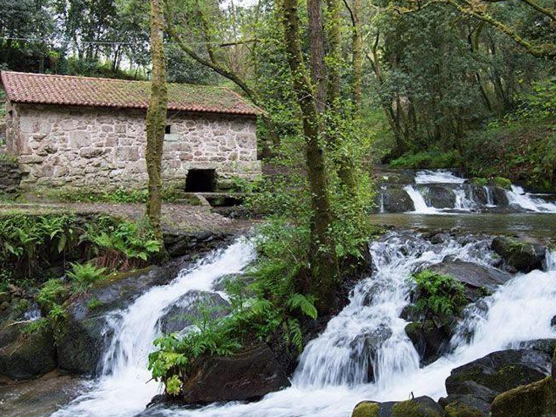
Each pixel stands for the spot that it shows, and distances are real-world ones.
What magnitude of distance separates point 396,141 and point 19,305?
21537 mm

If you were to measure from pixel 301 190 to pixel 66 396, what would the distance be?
4019 millimetres

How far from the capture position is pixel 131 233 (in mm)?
9525

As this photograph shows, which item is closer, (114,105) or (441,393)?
(441,393)

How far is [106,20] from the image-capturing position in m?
28.8

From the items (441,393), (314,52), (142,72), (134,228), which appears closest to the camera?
(441,393)

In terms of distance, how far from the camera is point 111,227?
32.5 ft

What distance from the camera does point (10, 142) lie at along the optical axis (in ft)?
49.3

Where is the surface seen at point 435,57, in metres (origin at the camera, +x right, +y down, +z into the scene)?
(6.36, -6.09, 19.58)

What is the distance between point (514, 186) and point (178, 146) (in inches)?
437

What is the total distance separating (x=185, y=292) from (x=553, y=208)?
11.2 metres

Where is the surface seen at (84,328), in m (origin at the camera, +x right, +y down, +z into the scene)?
(-2.85, 1.77, 7.24)

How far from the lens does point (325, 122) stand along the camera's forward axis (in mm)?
6465

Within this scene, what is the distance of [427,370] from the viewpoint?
225 inches

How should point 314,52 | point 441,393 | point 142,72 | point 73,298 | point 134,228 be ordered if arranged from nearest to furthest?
point 441,393
point 314,52
point 73,298
point 134,228
point 142,72

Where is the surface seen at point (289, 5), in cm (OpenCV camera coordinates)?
(14, -246, 589)

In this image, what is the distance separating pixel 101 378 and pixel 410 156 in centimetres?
1859

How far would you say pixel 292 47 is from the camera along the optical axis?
599cm

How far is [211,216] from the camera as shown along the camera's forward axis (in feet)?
39.6

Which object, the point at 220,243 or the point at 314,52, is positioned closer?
the point at 314,52

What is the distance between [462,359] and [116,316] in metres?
4.98

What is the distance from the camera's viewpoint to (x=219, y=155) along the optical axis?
15365 mm

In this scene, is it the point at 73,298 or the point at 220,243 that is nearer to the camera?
the point at 73,298
